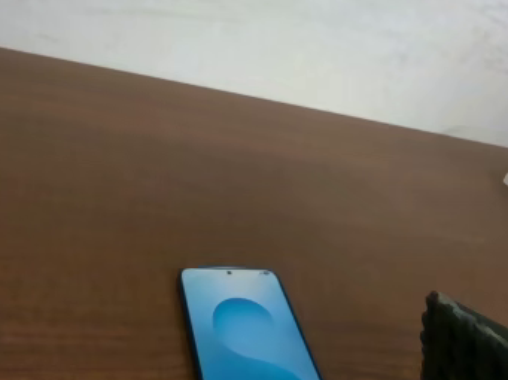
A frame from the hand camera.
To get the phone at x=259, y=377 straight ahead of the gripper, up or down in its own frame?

down

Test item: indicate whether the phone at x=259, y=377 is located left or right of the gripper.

right

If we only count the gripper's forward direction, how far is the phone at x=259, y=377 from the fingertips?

12.4 cm

